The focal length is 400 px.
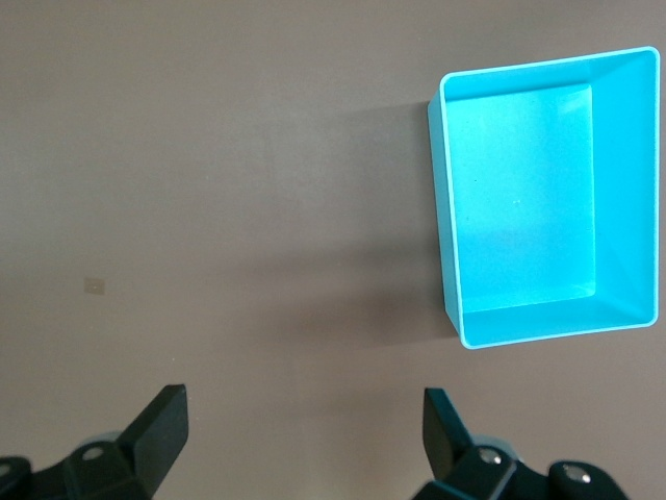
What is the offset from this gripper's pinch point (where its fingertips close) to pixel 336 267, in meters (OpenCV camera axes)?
(0.012, -0.038, 0.404)

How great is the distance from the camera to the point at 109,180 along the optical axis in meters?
0.55

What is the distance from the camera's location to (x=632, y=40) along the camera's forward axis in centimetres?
52.9

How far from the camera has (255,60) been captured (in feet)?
1.73

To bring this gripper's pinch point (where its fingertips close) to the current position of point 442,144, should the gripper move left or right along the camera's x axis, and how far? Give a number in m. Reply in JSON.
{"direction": "right", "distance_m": 0.140}

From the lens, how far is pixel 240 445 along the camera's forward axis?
603mm

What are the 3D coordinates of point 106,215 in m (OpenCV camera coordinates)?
(-0.316, -0.050, 0.552)

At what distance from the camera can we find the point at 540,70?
0.47 meters

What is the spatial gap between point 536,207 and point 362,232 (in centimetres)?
24.8

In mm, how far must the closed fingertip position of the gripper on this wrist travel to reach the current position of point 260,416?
481

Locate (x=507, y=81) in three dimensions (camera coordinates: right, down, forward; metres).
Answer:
(0.213, -0.211, 0.496)

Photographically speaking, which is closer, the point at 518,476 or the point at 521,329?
the point at 518,476

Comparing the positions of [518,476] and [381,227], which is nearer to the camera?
[518,476]

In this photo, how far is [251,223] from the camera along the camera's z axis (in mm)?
557

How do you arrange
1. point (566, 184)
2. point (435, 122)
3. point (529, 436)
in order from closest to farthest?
point (435, 122), point (566, 184), point (529, 436)

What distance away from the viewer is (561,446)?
60.9 cm

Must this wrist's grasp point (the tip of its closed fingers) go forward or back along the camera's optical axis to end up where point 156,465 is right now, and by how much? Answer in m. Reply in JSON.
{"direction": "back", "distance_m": 0.039}

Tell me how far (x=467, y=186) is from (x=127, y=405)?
1.925 feet

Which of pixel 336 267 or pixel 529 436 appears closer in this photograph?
pixel 336 267

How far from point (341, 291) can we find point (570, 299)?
0.34 m

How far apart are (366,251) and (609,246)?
1.099ft

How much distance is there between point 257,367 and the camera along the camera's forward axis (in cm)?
58.6

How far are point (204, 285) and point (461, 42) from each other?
480mm

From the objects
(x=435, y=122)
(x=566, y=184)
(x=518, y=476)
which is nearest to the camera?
(x=518, y=476)

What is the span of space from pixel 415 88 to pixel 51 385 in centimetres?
67.1

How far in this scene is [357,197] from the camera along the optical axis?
0.56 m

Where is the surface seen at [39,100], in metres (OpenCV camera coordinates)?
(-0.394, -0.201, 0.530)
